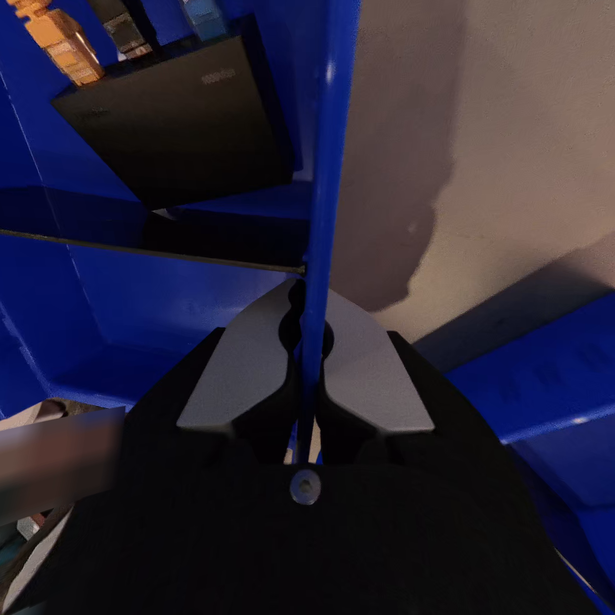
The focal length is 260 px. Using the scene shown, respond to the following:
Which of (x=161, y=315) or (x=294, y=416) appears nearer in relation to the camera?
(x=294, y=416)

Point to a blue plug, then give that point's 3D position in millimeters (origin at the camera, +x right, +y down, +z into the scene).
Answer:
(206,20), at (-32, -91, 82)

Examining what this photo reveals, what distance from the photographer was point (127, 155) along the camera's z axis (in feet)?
0.375

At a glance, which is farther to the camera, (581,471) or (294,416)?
(581,471)

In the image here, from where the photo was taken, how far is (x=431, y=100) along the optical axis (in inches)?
7.02

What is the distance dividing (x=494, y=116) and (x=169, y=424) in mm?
244

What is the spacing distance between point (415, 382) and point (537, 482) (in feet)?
0.932

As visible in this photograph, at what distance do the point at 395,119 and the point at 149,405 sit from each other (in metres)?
0.230

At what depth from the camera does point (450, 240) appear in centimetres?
20.5

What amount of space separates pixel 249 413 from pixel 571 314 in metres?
0.242

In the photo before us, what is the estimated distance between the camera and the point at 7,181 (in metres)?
0.147

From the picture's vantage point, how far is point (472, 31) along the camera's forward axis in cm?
15.9

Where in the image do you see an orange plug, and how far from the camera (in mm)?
[66, 50], 90 mm

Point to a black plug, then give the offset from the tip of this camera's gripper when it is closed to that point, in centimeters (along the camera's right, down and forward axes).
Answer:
(128, 33), offset (-6.0, -8.2, -5.5)

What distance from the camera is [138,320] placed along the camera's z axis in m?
0.211

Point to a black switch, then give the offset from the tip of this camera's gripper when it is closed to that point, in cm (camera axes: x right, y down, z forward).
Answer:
[186, 126], offset (-4.8, -6.2, -3.9)

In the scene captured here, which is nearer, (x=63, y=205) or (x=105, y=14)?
(x=105, y=14)

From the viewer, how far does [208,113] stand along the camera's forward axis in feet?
0.326

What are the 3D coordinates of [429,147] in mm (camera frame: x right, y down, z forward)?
(89, -117, 189)

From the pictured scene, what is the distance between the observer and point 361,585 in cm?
3.8

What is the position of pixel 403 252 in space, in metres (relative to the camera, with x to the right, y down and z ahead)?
(0.083, -0.047, 0.221)
